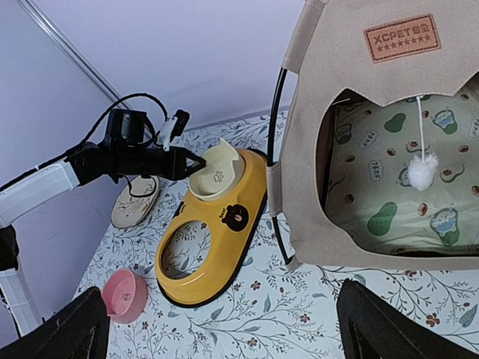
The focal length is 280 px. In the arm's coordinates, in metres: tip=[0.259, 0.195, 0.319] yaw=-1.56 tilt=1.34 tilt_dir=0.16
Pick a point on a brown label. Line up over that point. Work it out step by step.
Brown label: at (401, 37)
Going straight down, the gripper lands at: (357, 354)
Gap right in the picture ≈ 0.160 m
Gap up in the picture ≈ 0.168 m
Picture right, in the arm's axes = (cos(yaw), sin(yaw)) = (cos(-1.56), sin(-1.56)) = (0.011, -1.000)
Picture up, in the arm's axes = (-sin(yaw), cos(yaw)) = (1.000, 0.011)
Move = gap right * picture right + gap up * picture up = 0.160 * (0.011, -1.000) + 0.168 * (1.000, 0.011) = (0.170, -0.158) m
Target = tip + move = (0.259, 0.195) + (0.170, -0.158) = (0.429, 0.037) m
Length of the move = sqrt(0.170^2 + (-0.158)^2) = 0.232 m
Lined up to begin with (within 0.02 m)? 0.232 >= 0.02, so no
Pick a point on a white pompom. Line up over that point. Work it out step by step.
White pompom: at (421, 170)
Going straight down, the gripper lands at: (357, 354)
Gap right in the picture ≈ 0.144 m
Gap up in the picture ≈ 0.141 m
Picture right, in the arm's axes = (cos(yaw), sin(yaw)) = (cos(-1.56), sin(-1.56)) = (0.011, -1.000)
Picture up, in the arm's axes = (-sin(yaw), cos(yaw)) = (1.000, 0.011)
Move = gap right * picture right + gap up * picture up = 0.144 * (0.011, -1.000) + 0.141 * (1.000, 0.011) = (0.143, -0.142) m
Target = tip + move = (0.259, 0.195) + (0.143, -0.142) = (0.402, 0.053) m
Length of the move = sqrt(0.143^2 + (-0.142)^2) = 0.202 m
Lined up to begin with (within 0.02 m)? 0.202 >= 0.02, so no
